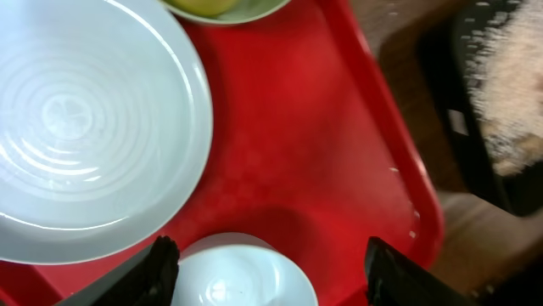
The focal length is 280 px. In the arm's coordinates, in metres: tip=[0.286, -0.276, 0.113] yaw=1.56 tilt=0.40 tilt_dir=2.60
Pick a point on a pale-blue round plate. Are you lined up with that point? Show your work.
Pale-blue round plate: at (76, 127)
Spot straight below the gripper: (237, 180)
Error right in the picture ≈ -0.106 m
Error up in the picture ≈ 0.040 m
Picture right, in the arm's axes = (cos(yaw), sin(yaw)) = (cos(1.56), sin(1.56)) = (0.011, 1.000)
Picture up, in the arm's axes = (-sin(yaw), cos(yaw)) = (-1.000, 0.011)
Move = error right × picture right + error up × picture up = -0.106 × (0.011, 1.000) + 0.040 × (-1.000, 0.011) = (-0.041, -0.106) m
Target = tip + move = (0.286, -0.276) + (-0.041, -0.106) = (0.245, -0.382) m
Distance to move = √((-0.041)² + (-0.106)²) = 0.114 m
Lined up (within 0.02 m)? 0.114 ≥ 0.02, so no
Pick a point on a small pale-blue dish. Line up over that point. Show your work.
Small pale-blue dish: at (242, 276)
Spot straight below the gripper: (237, 180)
Error right in the picture ≈ 0.003 m
Error up in the picture ≈ -0.078 m
Picture right, in the arm's axes = (cos(yaw), sin(yaw)) = (cos(1.56), sin(1.56)) = (0.011, 1.000)
Picture up, in the arm's axes = (-sin(yaw), cos(yaw)) = (-1.000, 0.011)
Move = error right × picture right + error up × picture up = 0.003 × (0.011, 1.000) + (-0.078) × (-1.000, 0.011) = (0.078, 0.002) m
Target = tip + move = (0.286, -0.276) + (0.078, 0.002) = (0.364, -0.274) m
Distance to move = √(0.078² + 0.002²) = 0.078 m
Lined up before moving (within 0.02 m)? 0.078 ≥ 0.02, so no
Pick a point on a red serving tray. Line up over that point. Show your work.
Red serving tray: at (340, 153)
Spot straight below the gripper: (237, 180)
Error right in the picture ≈ 0.084 m
Error up in the picture ≈ 0.020 m
Picture right, in the arm's axes = (cos(yaw), sin(yaw)) = (cos(1.56), sin(1.56)) = (0.011, 1.000)
Picture up, in the arm's axes = (-sin(yaw), cos(yaw)) = (-1.000, 0.011)
Move = error right × picture right + error up × picture up = 0.084 × (0.011, 1.000) + 0.020 × (-1.000, 0.011) = (-0.019, 0.084) m
Target = tip + move = (0.286, -0.276) + (-0.019, 0.084) = (0.267, -0.192) m
Distance to move = √((-0.019)² + 0.084²) = 0.086 m
Lined up before moving (within 0.02 m)? 0.086 ≥ 0.02, so no
